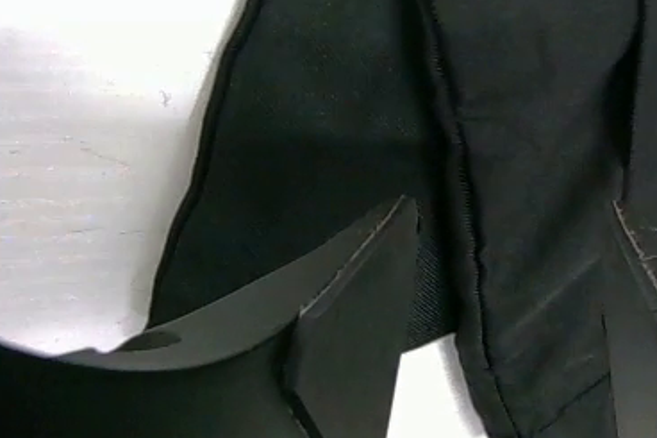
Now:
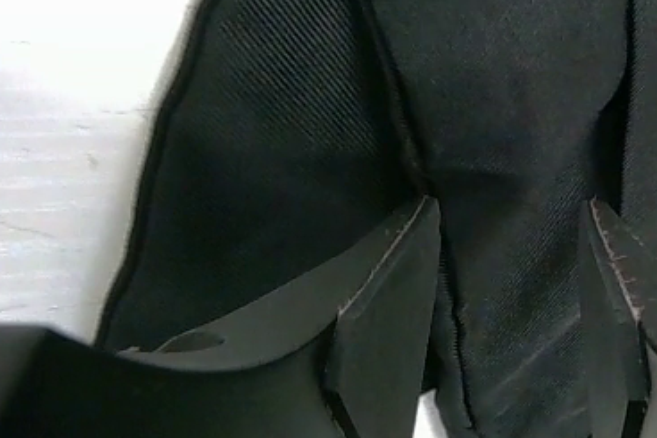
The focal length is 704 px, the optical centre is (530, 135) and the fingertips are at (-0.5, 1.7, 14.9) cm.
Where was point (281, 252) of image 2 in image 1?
[325, 190]
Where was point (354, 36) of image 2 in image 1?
out of view
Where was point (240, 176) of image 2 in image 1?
[292, 115]
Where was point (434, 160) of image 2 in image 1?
[464, 105]
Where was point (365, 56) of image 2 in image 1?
[406, 7]
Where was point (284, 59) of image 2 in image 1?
[336, 8]
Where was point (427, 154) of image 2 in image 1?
[458, 100]
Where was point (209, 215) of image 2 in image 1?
[264, 151]
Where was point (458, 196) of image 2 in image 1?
[483, 141]
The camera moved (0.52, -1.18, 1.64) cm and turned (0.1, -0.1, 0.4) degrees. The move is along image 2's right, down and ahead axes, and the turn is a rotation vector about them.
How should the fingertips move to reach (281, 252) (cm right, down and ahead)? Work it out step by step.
Match in image 1: (325, 190)
Lens distortion: small
Without the rotation = (325, 190) rotated by (-0.1, 0.1, -0.4) degrees = (327, 193)
Disparity in y = 193 − 252 = -59 px
Pixels from centre = 193 − 135 = 58 px
Depth = (focal length × move down − pixels from centre × move ahead) ÷ disparity = (704 × (-1.18) − 58 × 1.64) ÷ (-59) = (-830.72 − 95.12) ÷ (-59) = -925.84 ÷ (-59) = 15.7 cm
Right of the camera = (x − centre x) × depth ÷ focal length = (281 − 530) × 15.7 ÷ 704 = -5.6 cm
Down from the camera = (y − centre y) × depth ÷ focal length = (252 − 135) × 15.7 ÷ 704 = 2.6 cm
Offset = (right, down, depth) − fingertips = (-5.6, 2.6, 15.7) − (-0.5, 1.7, 14.9) = (-5.1, 0.9, 0.8) cm
Between the fingers? no
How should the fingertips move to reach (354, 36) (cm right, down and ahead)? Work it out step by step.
Match in image 1: out of view, so can't triangulate
Depth by eye ≈ 13.3 cm
Right of the camera = (x − centre x) × depth ÷ focal length = (354 − 530) × 13.3 ÷ 704 = -3.3 cm
Down from the camera = (y − centre y) × depth ÷ focal length = (36 − 135) × 13.3 ÷ 704 = -1.9 cm
Offset = (right, down, depth) − fingertips = (-3.3, -1.9, 13.3) − (-0.5, 1.7, 14.9) = (-2.8, -3.6, -1.6) cm
Between the fingers? no
